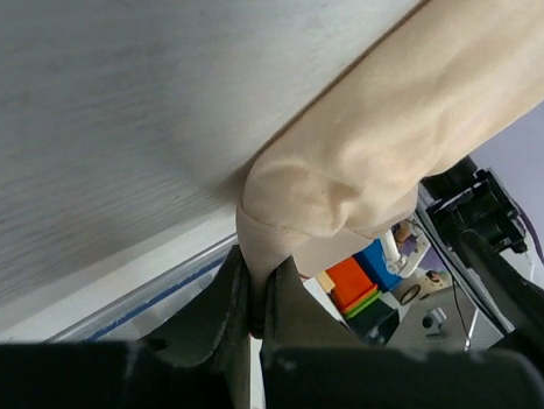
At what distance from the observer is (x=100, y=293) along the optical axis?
166mm

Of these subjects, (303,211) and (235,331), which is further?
(303,211)

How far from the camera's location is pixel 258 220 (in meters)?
0.13

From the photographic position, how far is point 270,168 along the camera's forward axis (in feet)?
0.39

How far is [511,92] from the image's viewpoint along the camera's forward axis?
0.14 m

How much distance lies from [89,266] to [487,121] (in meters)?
0.13

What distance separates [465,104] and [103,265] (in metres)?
0.11

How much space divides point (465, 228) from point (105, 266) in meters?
0.43

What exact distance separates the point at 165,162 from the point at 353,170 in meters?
0.06

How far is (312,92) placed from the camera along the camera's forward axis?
0.325 ft

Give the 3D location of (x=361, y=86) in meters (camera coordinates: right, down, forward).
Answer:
(0.021, -0.027, 0.106)

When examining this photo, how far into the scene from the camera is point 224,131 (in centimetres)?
8.5

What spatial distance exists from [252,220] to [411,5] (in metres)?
0.07

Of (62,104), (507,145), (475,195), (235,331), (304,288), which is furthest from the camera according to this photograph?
(507,145)

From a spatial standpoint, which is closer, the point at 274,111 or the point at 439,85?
the point at 274,111

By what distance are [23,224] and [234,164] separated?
55 mm

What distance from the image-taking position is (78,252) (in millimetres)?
100

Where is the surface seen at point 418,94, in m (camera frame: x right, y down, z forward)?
(0.037, -0.028, 0.114)

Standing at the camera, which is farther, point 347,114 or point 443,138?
point 443,138

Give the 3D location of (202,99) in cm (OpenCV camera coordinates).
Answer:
(-1.0, -1.5, 6.7)

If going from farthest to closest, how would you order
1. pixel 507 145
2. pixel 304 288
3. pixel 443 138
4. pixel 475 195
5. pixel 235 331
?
pixel 507 145 → pixel 475 195 → pixel 443 138 → pixel 304 288 → pixel 235 331

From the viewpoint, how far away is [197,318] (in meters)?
0.09

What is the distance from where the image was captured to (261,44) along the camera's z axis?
6.2 centimetres
